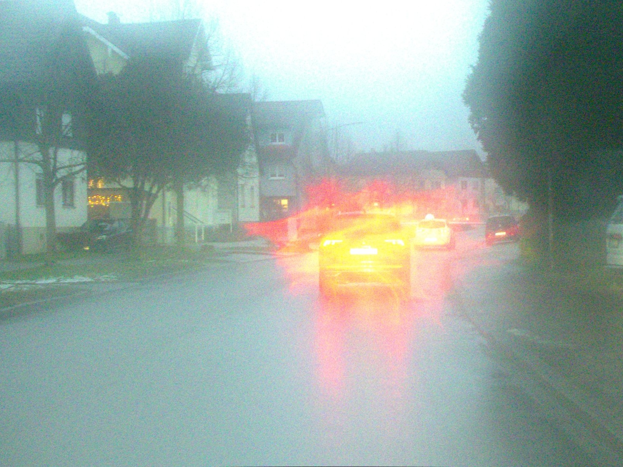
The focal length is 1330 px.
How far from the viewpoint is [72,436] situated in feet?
29.7

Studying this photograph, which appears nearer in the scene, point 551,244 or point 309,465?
point 309,465

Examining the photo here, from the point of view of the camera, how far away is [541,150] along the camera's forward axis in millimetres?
24418

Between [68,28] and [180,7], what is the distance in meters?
15.9

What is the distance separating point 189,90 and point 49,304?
29.9m

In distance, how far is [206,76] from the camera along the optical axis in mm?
53225

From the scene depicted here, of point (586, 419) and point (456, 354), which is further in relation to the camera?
point (456, 354)

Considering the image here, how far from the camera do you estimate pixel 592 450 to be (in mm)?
8397

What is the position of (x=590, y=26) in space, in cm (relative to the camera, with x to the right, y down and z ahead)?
(448, -329, 2134)

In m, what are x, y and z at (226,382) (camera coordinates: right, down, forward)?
(-0.75, 1.31, 11.79)

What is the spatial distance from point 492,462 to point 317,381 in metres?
4.21

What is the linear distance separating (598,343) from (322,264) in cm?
1149

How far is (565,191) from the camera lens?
2935 centimetres

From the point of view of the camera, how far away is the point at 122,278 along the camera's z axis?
1292 inches

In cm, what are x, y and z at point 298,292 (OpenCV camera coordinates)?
(-24, 110, 2515)

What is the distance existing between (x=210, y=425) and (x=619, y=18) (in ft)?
45.4

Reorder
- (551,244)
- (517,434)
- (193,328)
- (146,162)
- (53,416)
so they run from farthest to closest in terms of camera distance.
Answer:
(146,162) > (551,244) > (193,328) > (53,416) > (517,434)

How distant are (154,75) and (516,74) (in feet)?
103

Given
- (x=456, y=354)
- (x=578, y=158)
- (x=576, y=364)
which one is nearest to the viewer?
(x=576, y=364)

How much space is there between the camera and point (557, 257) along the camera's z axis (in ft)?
113

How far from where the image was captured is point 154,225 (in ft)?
210

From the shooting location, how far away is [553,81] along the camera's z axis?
2203 cm
